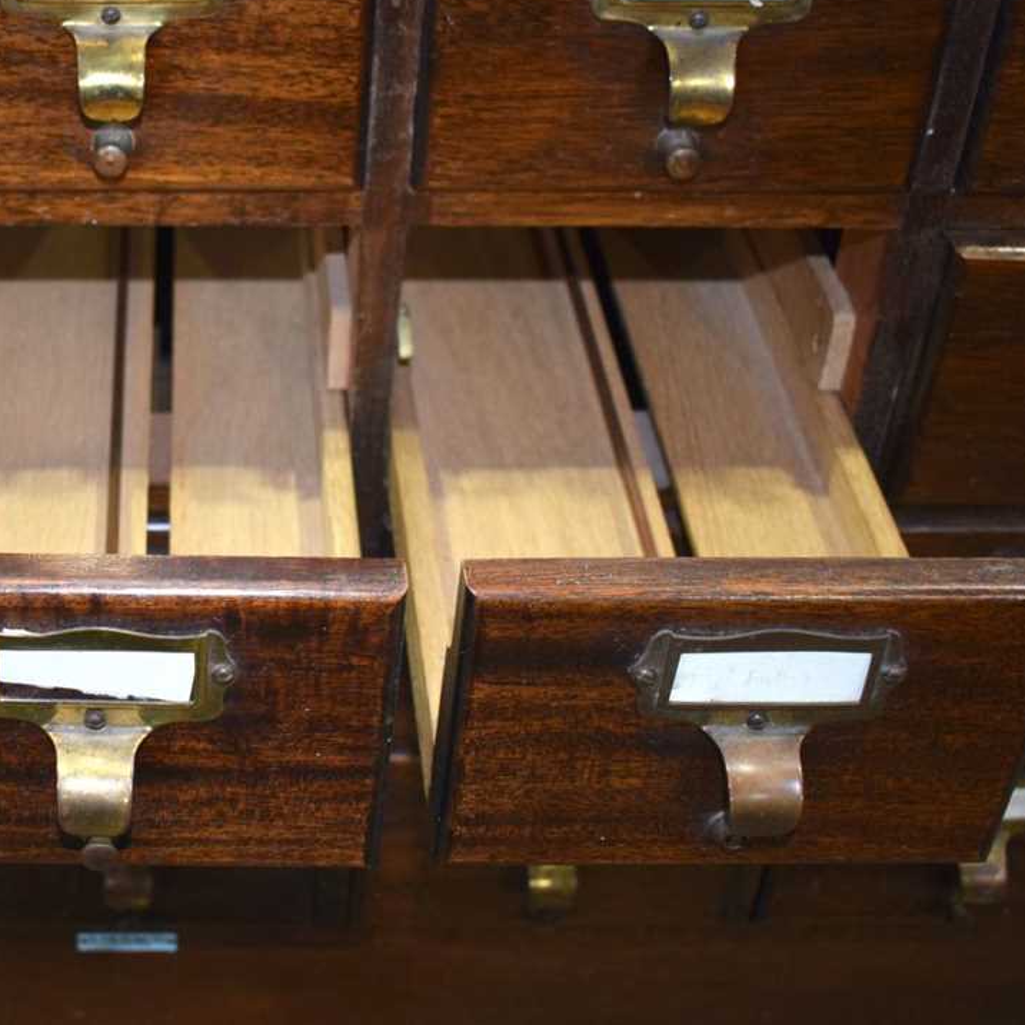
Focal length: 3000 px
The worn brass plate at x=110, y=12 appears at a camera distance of 81 centimetres.
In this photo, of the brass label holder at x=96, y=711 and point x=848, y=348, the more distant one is point x=848, y=348.
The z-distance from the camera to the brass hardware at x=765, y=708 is 78 centimetres.
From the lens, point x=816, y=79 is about 83 centimetres away.
